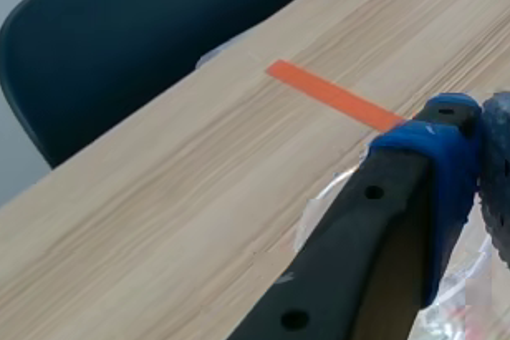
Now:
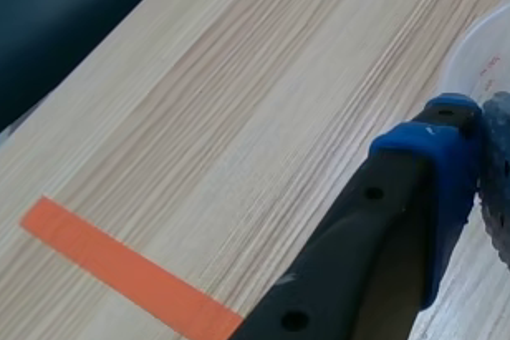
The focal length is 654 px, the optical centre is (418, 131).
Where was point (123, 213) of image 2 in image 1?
[334, 71]
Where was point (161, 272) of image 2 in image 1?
[360, 100]
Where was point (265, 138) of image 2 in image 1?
[431, 42]
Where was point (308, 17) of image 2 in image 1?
out of view
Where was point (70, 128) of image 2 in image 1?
[296, 28]
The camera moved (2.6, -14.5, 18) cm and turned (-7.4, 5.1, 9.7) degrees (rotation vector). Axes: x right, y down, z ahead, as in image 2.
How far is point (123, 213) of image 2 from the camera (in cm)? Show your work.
In image 1: (334, 71)
Lens distortion: small
With the camera's turn undone = (334, 71) rotated by (7.4, -5.1, -9.7) degrees = (255, 4)
Parallax in y = 4 − 213 = -209 px
Pixels from centre = 4 − 131 = -127 px
Depth = (focal length × move down − pixels from centre × move ahead) ÷ parallax = (654 × (-14.5) − (-127) × 18) ÷ (-209) = (-9483 − (-2286)) ÷ (-209) = -7197 ÷ (-209) = 34.4 cm
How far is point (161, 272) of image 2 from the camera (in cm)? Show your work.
In image 1: (360, 100)
Lens distortion: small
With the camera's turn undone = (360, 100) rotated by (7.4, -5.1, -9.7) degrees = (288, 29)
Parallax in y = 29 − 272 = -243 px
Pixels from centre = 29 − 131 = -102 px
Depth = (focal length × move down − pixels from centre × move ahead) ÷ parallax = (654 × (-14.5) − (-102) × 18) ÷ (-243) = (-9483 − (-1836)) ÷ (-243) = -7647 ÷ (-243) = 31.5 cm
